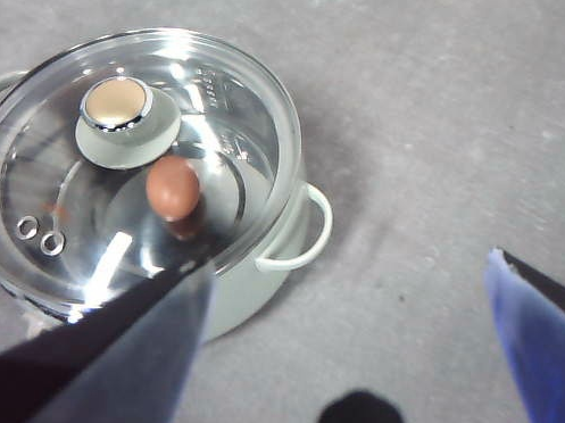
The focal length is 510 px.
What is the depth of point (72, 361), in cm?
7.5
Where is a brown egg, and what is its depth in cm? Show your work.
Location: (172, 188)
Opposite edges: (148, 200), (195, 176)
Size in the image = √((195 - 148)² + (200 - 176)²) = 53 px
Actual size ≈ 4.2 cm
Distance = focal length × actual size / size in the image = 510 × 4.2 / 53 = 40.4 cm
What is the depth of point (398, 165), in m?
0.54
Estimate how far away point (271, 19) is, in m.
0.64
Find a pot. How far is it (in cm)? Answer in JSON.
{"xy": [251, 291], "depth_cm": 39.2}
